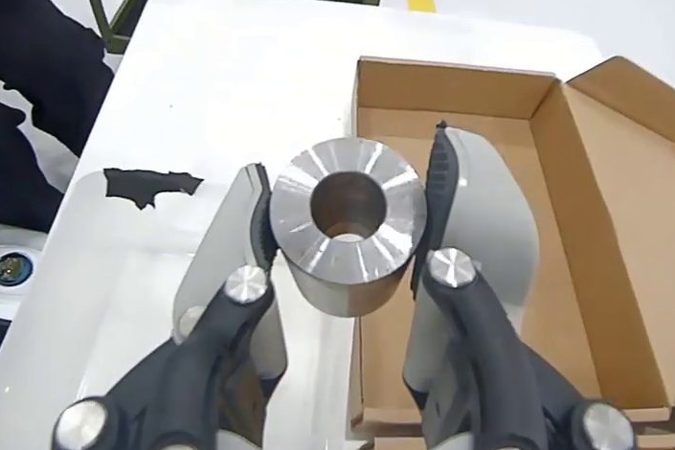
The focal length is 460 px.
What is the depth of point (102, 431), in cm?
6.6
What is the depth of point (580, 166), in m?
0.417
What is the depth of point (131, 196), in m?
0.320
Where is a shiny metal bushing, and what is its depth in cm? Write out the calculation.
Position in the image: (345, 260)
Opposite edges: (285, 256), (423, 190)
Apparent span = √((423 − 285)² + (256 − 190)²) = 153 px
Actual span ≈ 3.7 cm
Depth = focal length × actual span ÷ apparent span = 460 × 3.7 ÷ 153 = 11.1 cm
